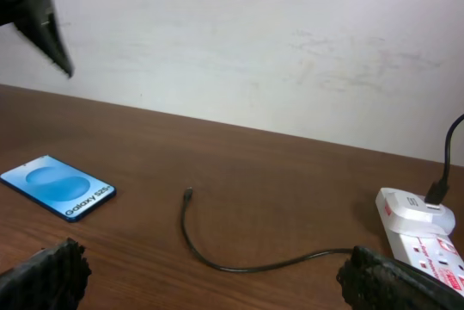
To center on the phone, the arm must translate left.
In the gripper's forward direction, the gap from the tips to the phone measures 10 inches.
